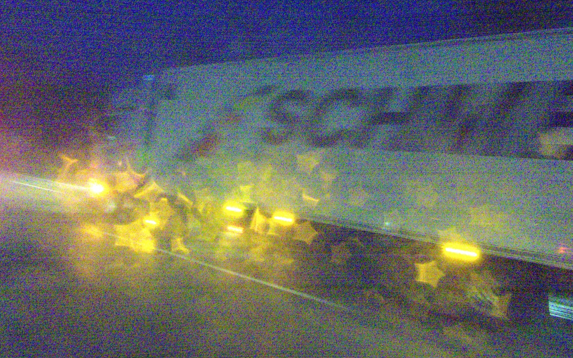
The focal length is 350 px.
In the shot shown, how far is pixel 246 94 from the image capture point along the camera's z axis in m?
7.35

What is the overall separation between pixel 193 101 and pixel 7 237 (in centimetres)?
436

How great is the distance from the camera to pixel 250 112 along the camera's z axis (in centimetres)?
726

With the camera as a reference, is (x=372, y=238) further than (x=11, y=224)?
No

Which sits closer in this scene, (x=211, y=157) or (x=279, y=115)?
(x=279, y=115)

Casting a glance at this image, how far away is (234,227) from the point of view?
756 cm

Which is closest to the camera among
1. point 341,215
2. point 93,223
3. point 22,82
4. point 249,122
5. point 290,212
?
point 341,215

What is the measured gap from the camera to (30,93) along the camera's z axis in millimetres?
64358

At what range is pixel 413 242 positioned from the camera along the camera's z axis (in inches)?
204

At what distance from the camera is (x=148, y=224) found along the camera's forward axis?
877cm

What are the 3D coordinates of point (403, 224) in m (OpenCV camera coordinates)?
(1.82, 0.68, 5.33)

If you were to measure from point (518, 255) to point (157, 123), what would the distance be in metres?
8.10

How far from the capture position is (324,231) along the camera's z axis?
5982mm

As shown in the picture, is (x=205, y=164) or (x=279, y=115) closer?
(x=279, y=115)

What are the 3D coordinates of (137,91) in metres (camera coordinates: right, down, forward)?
(-4.03, -2.26, 9.73)

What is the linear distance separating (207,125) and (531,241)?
6.40 metres

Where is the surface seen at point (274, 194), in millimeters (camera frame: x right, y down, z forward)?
(-232, 279, 6704)

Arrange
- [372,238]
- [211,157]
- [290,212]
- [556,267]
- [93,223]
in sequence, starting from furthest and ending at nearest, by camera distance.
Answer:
1. [93,223]
2. [211,157]
3. [290,212]
4. [372,238]
5. [556,267]

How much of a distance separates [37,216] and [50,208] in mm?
2264

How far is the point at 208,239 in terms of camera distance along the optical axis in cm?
767

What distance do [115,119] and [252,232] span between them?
530 centimetres

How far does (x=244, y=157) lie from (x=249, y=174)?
0.37m

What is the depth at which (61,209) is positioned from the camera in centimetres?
1127
